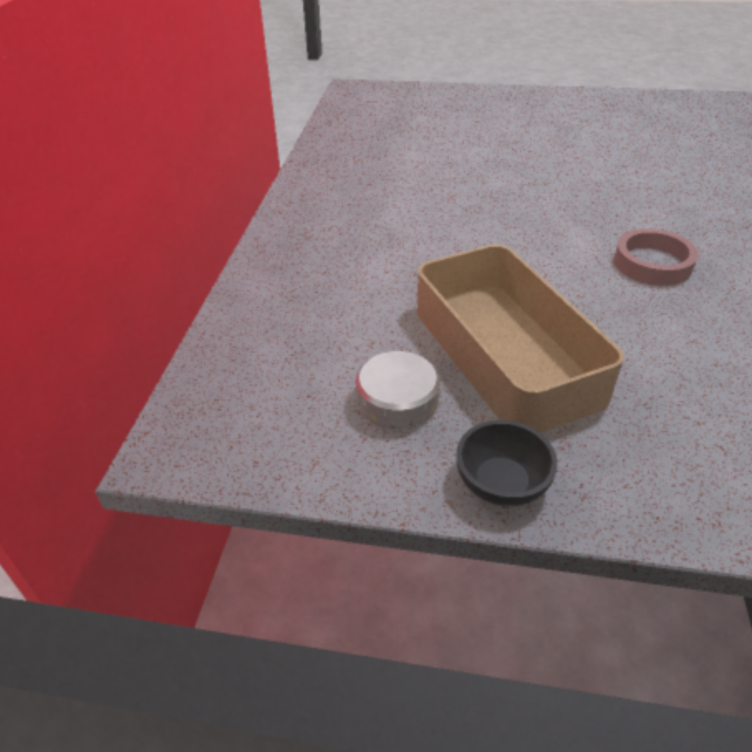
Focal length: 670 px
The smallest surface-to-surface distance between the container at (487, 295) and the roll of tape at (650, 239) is 0.15 m.
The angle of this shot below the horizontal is 43 degrees.
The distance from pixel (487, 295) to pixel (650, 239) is 0.25 m.
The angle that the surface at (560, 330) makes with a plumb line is 0 degrees.
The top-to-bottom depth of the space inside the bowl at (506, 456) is 0.03 m.
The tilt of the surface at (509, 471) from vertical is 90 degrees.
